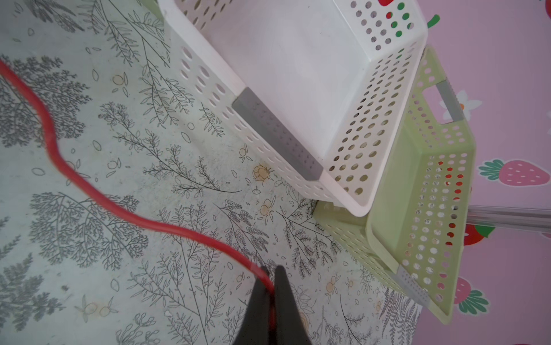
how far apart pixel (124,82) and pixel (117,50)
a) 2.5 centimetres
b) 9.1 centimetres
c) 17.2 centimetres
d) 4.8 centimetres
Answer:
a
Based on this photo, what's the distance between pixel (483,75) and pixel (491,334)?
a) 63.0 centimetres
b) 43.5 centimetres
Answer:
b
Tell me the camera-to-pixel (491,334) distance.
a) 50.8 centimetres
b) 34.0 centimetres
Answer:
b
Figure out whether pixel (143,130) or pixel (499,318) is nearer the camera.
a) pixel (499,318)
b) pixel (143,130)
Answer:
b
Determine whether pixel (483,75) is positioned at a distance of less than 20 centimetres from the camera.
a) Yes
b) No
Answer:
b
